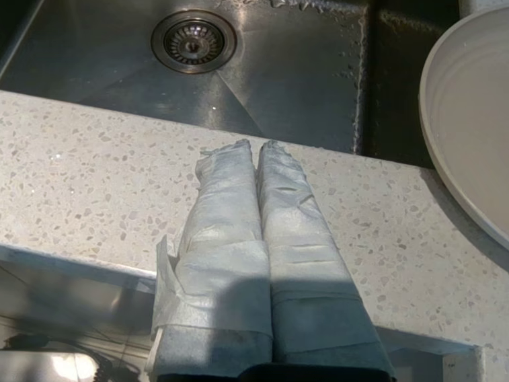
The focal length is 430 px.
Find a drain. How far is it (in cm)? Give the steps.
Pixel: (191, 36)
Endpoints: (152, 46), (235, 37)
Apparent span = √((235 − 152)² + (46 − 37)²) = 83 px
Physical span ≈ 11.6 cm
Depth = focal length × physical span / apparent span = 430 × 11.6 / 83 = 60.1 cm
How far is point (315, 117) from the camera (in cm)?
53.7
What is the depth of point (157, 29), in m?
0.61
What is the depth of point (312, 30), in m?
0.60
